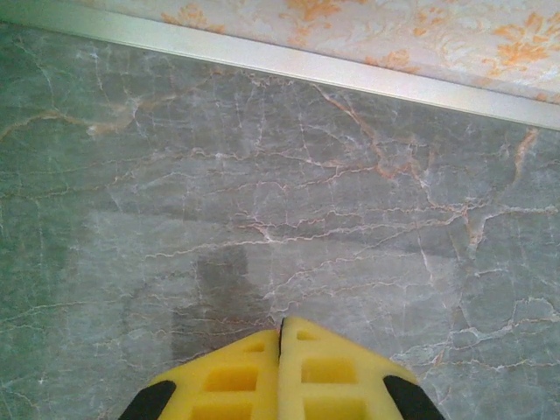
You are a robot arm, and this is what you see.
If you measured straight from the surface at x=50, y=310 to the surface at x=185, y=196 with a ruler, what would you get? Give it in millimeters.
Looks like 91 mm.
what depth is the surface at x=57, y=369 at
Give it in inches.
Depth: 6.9 in.
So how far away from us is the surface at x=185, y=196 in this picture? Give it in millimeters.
198 mm or so.
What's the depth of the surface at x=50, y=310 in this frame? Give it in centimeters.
The surface at x=50, y=310 sits about 17.8 cm away.
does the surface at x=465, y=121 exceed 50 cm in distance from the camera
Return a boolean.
False
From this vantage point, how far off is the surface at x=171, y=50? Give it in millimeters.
Its depth is about 212 mm.
